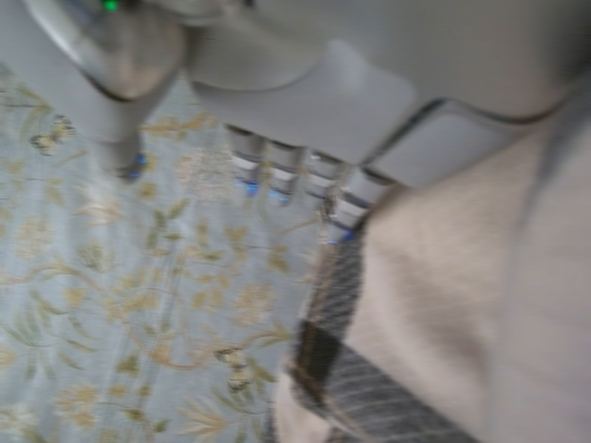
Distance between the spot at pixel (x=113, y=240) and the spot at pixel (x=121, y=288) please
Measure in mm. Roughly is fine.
87 mm
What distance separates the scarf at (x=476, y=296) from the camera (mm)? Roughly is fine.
120 mm
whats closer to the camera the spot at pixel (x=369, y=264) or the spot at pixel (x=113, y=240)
the spot at pixel (x=369, y=264)
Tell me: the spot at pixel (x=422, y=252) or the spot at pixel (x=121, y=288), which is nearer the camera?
the spot at pixel (x=422, y=252)
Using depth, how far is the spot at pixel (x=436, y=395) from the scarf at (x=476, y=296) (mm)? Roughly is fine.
40 mm
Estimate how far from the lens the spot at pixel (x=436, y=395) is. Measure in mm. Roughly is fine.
122 mm
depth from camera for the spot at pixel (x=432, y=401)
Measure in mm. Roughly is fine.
123 mm
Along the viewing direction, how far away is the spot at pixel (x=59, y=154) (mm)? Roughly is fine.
457 mm
